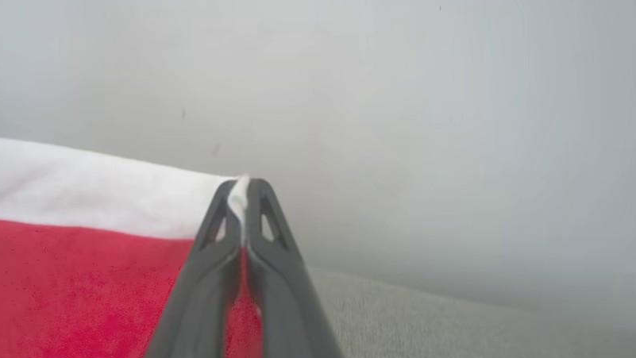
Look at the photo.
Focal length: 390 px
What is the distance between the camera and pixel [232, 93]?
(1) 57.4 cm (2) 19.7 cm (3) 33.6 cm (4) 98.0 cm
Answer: 3
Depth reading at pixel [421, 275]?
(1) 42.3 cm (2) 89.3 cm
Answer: 1
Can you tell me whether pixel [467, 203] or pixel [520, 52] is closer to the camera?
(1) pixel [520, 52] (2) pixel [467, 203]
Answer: 1
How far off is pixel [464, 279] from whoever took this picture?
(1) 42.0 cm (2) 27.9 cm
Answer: 1
